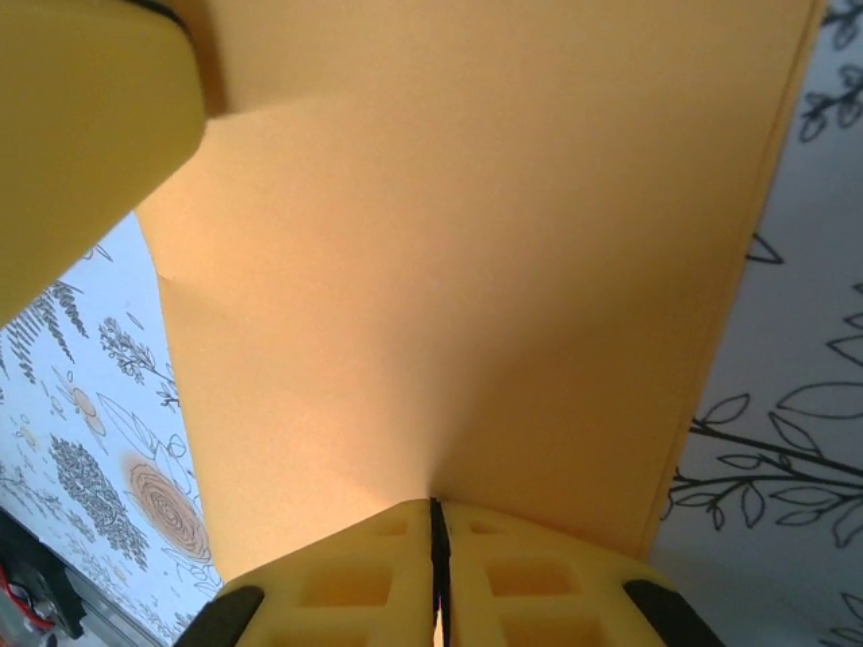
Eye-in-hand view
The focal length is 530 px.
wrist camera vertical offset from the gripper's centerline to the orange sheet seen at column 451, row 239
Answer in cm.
To line the gripper up with the orange sheet seen at column 451, row 239 in its own frame, it must move 5.3 centimetres up.
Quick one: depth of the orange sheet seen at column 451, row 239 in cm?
The camera is separated from the orange sheet seen at column 451, row 239 by 6.6 centimetres.
